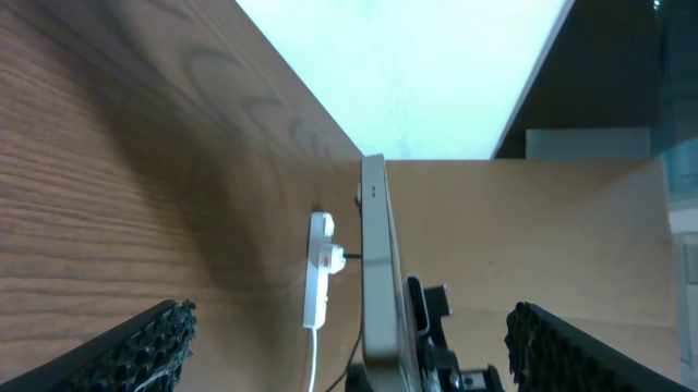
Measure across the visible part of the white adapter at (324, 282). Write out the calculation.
Actual size ≈ 20.5 cm
Opposite edges: (322, 325), (328, 213)
Size in the image = √((328 − 322)² + (325 − 213)²) = 112 px
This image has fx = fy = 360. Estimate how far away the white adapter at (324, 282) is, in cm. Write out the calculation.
Depth = focal length × actual size / size in the image = 360 × 20.5 / 112 = 65.9 cm
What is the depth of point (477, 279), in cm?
94.1
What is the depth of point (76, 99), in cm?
23.0
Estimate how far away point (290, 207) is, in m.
0.56
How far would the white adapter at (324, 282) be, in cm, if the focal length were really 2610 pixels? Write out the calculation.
Depth = focal length × actual size / size in the image = 2610 × 20.5 / 112 = 477.7 cm
